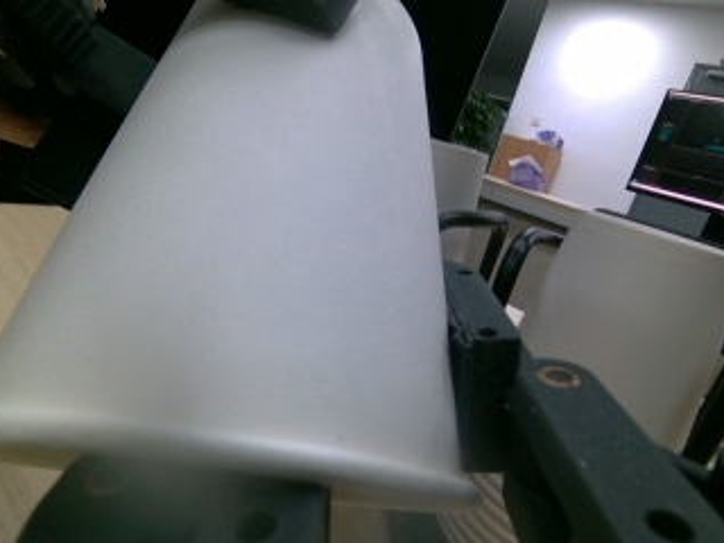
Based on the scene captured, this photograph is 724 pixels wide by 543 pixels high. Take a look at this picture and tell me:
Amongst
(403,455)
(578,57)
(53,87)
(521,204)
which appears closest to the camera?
(403,455)

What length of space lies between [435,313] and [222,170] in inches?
1.56

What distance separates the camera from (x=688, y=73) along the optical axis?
2122 mm

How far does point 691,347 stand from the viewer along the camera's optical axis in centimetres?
14.7

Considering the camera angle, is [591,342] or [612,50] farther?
[612,50]

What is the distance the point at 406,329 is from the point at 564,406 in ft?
0.079

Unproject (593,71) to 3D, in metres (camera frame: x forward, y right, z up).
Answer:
(2.354, 1.107, 0.958)

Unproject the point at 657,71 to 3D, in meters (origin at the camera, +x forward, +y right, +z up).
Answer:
(2.193, 1.313, 0.892)

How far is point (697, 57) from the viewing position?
210.3cm

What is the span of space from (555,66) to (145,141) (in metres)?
2.781

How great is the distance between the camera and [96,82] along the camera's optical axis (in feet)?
0.430

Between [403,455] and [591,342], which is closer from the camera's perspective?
[403,455]

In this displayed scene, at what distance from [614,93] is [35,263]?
8.365ft

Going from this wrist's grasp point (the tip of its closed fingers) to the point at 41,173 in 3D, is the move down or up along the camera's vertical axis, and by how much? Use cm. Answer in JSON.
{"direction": "up", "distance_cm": 3.4}

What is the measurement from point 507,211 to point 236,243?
1717 mm

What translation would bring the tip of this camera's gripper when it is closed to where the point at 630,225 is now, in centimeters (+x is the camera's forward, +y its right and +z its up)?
(3.8, 7.5, 2.1)

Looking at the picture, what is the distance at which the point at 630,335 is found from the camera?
0.487ft

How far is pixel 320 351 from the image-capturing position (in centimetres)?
6.3

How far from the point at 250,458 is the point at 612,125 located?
262.4cm

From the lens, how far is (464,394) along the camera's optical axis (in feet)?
0.251

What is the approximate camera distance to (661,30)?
218.5 centimetres

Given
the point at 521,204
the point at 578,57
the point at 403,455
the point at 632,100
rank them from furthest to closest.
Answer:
the point at 578,57 → the point at 632,100 → the point at 521,204 → the point at 403,455

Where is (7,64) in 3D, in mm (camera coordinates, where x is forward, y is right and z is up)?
(127, -94, 55)

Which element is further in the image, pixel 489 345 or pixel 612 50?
pixel 612 50

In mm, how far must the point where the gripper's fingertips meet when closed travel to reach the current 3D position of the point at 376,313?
42

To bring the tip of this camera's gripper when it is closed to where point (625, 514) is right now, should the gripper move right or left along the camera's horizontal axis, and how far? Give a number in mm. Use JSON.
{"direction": "right", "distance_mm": 19}

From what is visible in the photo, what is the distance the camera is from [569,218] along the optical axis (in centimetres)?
153.6
